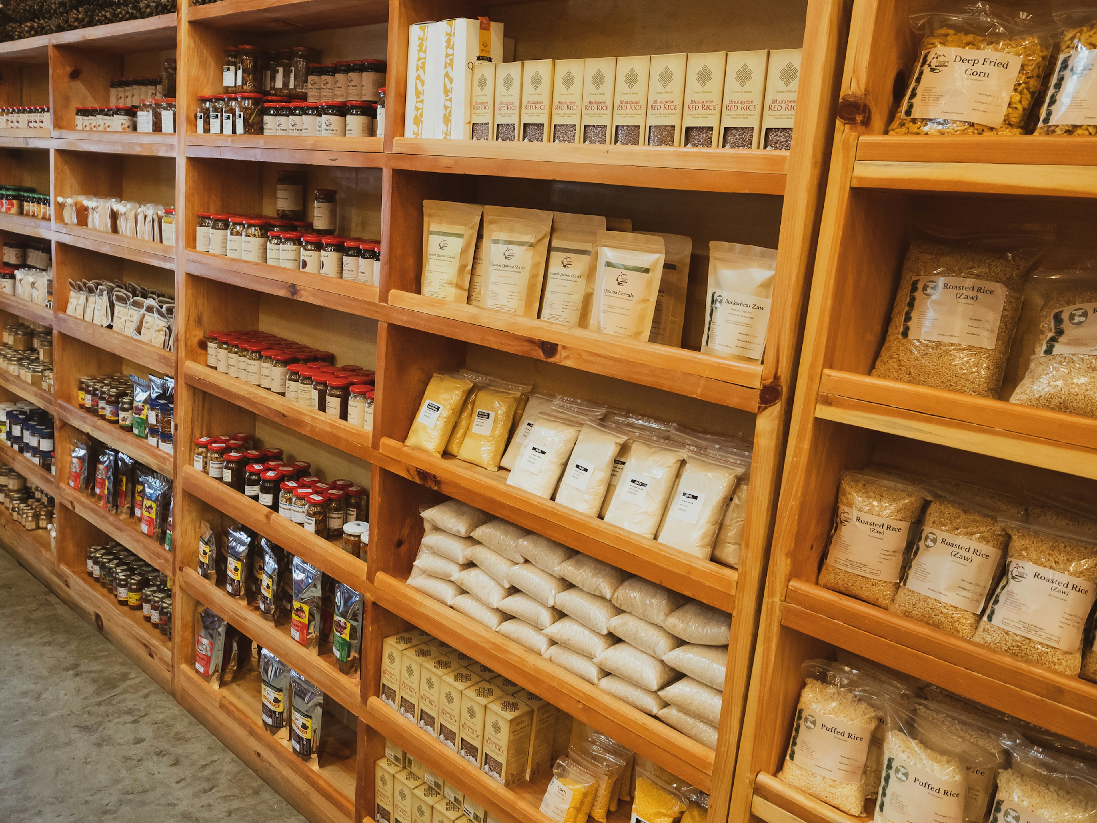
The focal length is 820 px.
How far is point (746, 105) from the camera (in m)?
1.320
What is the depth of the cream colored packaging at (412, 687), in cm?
200.2
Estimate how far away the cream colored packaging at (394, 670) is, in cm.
204.9
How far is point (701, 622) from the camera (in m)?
1.492
